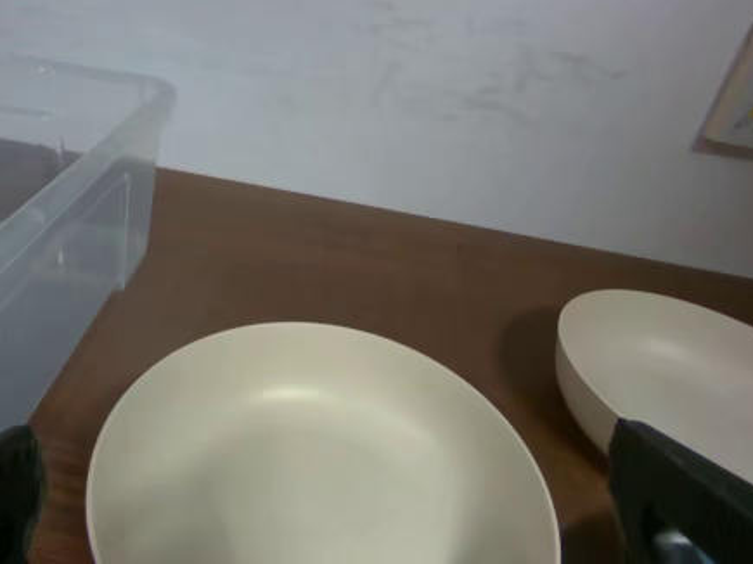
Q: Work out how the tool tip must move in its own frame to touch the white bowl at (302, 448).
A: Left: 0.7 centimetres, down: 15.5 centimetres, forward: 16.2 centimetres.
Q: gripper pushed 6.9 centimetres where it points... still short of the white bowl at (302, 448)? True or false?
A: True.
